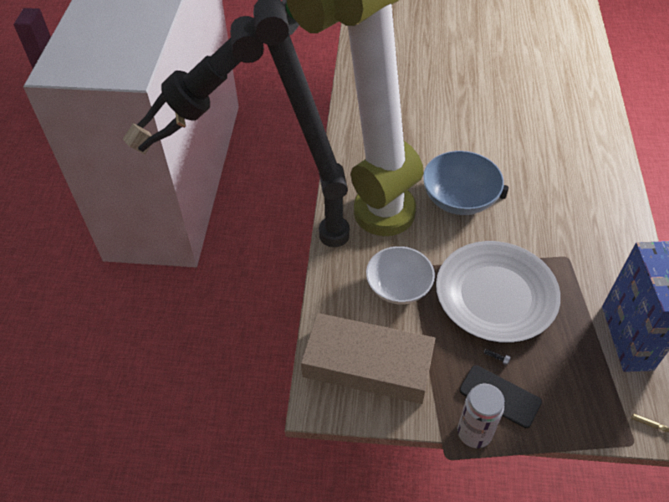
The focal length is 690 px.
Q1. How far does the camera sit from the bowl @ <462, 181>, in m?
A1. Around 1.64 meters.

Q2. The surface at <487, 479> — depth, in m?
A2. Around 1.84 meters.

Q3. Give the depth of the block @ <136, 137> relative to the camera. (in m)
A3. Around 1.23 meters.

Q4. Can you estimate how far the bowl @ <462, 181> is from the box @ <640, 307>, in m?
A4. Around 0.53 meters.

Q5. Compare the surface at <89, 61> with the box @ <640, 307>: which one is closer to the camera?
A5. The box @ <640, 307>.

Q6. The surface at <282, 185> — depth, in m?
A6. Around 2.50 meters.

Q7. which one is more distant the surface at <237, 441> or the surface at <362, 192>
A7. The surface at <237, 441>.

